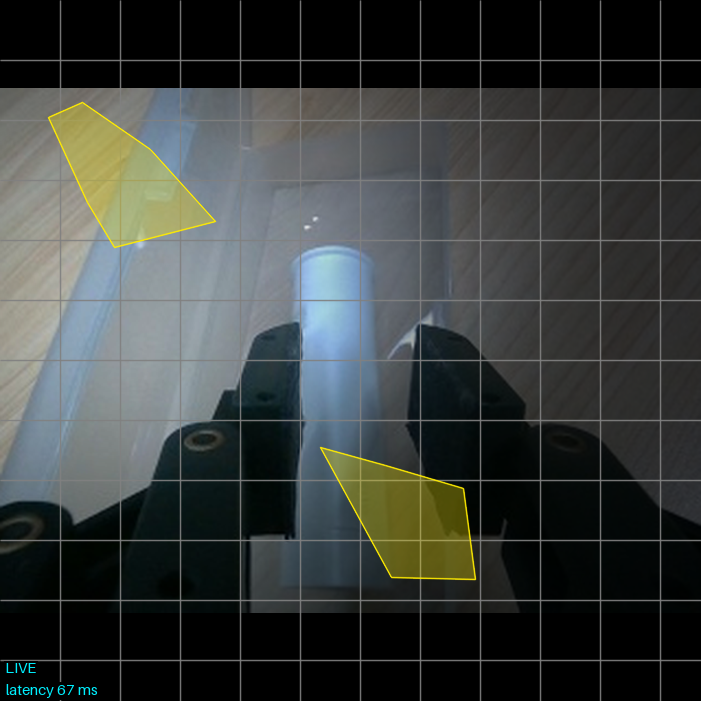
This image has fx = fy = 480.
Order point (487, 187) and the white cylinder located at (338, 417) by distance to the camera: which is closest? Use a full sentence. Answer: From the camera's viewpoint, the closer of point (487, 187) and the white cylinder located at (338, 417) is the white cylinder located at (338, 417).
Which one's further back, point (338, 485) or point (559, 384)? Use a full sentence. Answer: Comparing how far point (338, 485) and point (559, 384) are from the camera, the farther is point (559, 384).
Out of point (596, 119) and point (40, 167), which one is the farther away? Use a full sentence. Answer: Between point (596, 119) and point (40, 167), the one lying at greater depth is point (40, 167).
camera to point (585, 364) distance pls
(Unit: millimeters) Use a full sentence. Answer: From the viewpoint of this photo, point (585, 364) is 135 mm away.
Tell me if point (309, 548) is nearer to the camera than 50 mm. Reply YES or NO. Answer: NO
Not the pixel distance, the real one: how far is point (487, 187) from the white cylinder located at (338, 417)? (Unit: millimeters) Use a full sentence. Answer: The actual distance between point (487, 187) and the white cylinder located at (338, 417) is close to 106 mm.
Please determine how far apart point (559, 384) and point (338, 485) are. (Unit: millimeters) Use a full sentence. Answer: The distance separating point (559, 384) and point (338, 485) is roughly 69 mm.
